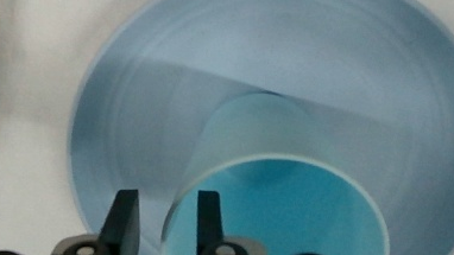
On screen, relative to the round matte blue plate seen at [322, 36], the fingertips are lower.
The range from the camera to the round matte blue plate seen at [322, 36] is 0.216 meters.
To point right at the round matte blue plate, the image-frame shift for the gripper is up.
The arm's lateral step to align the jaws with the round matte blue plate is 0.070 meters right.
